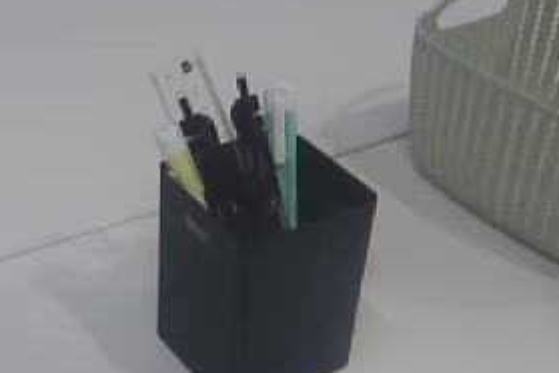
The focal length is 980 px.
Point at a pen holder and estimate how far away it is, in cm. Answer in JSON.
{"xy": [257, 309], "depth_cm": 43.1}
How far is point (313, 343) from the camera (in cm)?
47.1
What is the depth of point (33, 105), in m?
0.691
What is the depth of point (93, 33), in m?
0.783
